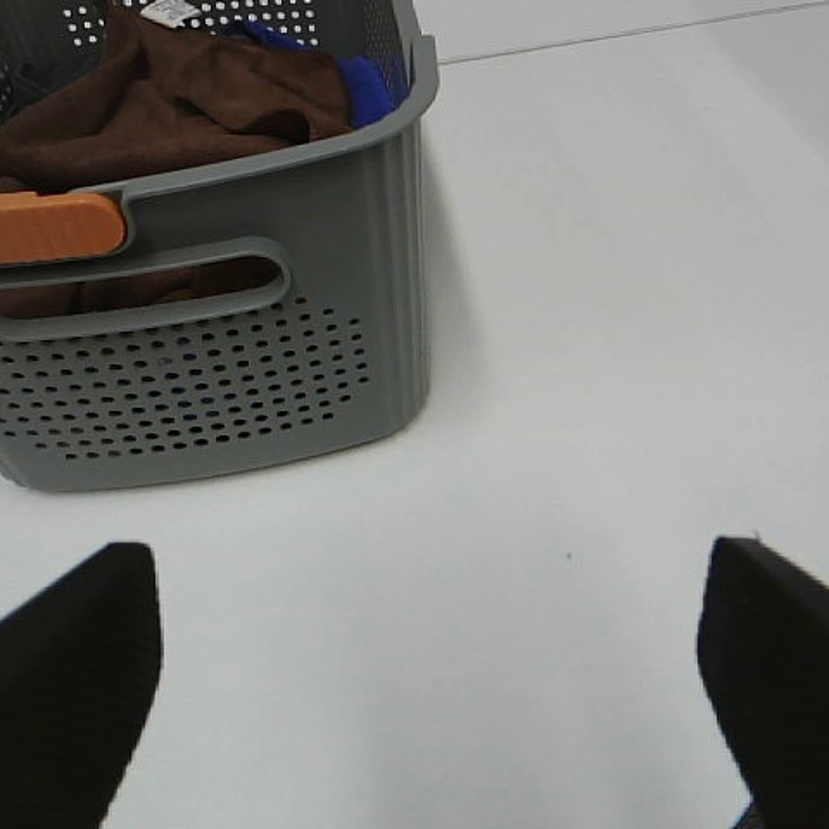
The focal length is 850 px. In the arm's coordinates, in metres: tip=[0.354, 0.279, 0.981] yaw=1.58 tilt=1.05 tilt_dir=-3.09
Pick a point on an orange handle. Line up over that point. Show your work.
Orange handle: at (7, 228)
Where the gripper would land: below the picture
Offset right in the picture ≈ -0.145 m
Offset up in the picture ≈ 0.170 m
Picture right, in the arm's axes = (cos(yaw), sin(yaw)) = (cos(1.58), sin(1.58)) = (-0.009, 1.000)
Picture up, in the arm's axes = (-sin(yaw), cos(yaw)) = (-1.000, -0.009)
Move = offset right × picture right + offset up × picture up = -0.145 × (-0.009, 1.000) + 0.170 × (-1.000, -0.009) = (-0.169, -0.147) m
Goal = tip + move = (0.354, 0.279) + (-0.169, -0.147) = (0.185, 0.132) m
Distance to move = √((-0.169)² + (-0.147)²) = 0.224 m
Lined up before moving (within 0.02 m)? 0.224 ≥ 0.02, so no
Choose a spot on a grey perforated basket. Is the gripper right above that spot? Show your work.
Grey perforated basket: at (306, 363)
Where the gripper would land: below the picture
Offset right in the picture ≈ -0.063 m
Offset up in the picture ≈ 0.198 m
Picture right, in the arm's axes = (cos(yaw), sin(yaw)) = (cos(1.58), sin(1.58)) = (-0.009, 1.000)
Picture up, in the arm's axes = (-sin(yaw), cos(yaw)) = (-1.000, -0.009)
Move = offset right × picture right + offset up × picture up = -0.063 × (-0.009, 1.000) + 0.198 × (-1.000, -0.009) = (-0.197, -0.065) m
Goal = tip + move = (0.354, 0.279) + (-0.197, -0.065) = (0.157, 0.214) m
Distance to move = √((-0.197)² + (-0.065)²) = 0.207 m
Lined up (within 0.02 m)? 0.207 ≥ 0.02, so no
